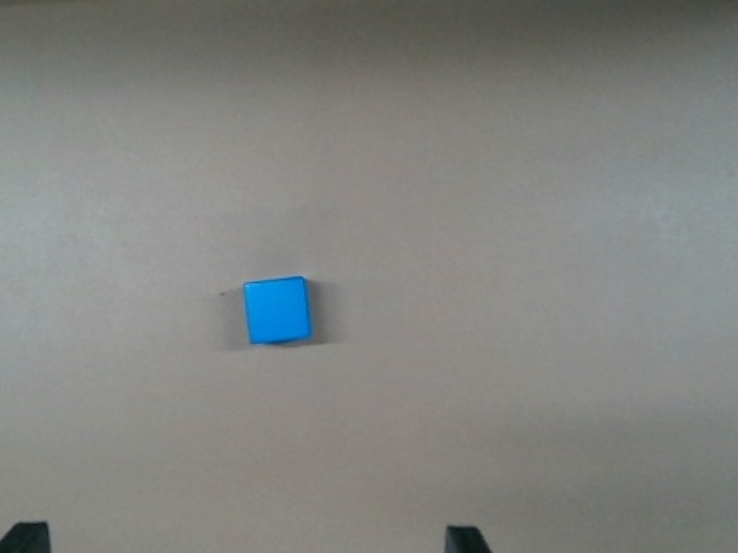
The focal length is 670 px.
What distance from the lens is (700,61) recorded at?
0.609 meters

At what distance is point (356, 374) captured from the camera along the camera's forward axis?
0.582 metres

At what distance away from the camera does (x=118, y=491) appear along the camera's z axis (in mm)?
566

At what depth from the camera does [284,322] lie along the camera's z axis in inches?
20.92

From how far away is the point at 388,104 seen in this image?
0.591 m

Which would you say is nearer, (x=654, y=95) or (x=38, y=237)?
(x=38, y=237)

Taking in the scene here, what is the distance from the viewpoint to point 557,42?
1.974 ft

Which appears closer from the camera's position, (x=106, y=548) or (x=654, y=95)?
(x=106, y=548)

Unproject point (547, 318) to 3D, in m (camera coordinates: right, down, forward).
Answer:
(0.152, 0.037, 0.594)

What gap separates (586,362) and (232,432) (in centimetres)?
31.3

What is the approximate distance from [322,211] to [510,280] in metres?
0.173

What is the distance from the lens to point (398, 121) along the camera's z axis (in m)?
0.591

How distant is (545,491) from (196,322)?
13.27 inches

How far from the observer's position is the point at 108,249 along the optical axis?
0.572m

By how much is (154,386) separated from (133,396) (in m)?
0.021

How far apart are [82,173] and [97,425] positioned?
0.225 meters

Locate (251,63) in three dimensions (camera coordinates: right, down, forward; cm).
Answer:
(-10.4, -18.7, 58.5)

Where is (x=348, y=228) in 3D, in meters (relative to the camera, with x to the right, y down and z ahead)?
(-0.019, -0.041, 0.586)

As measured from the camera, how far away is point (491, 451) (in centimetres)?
58.7

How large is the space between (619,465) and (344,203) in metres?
0.328
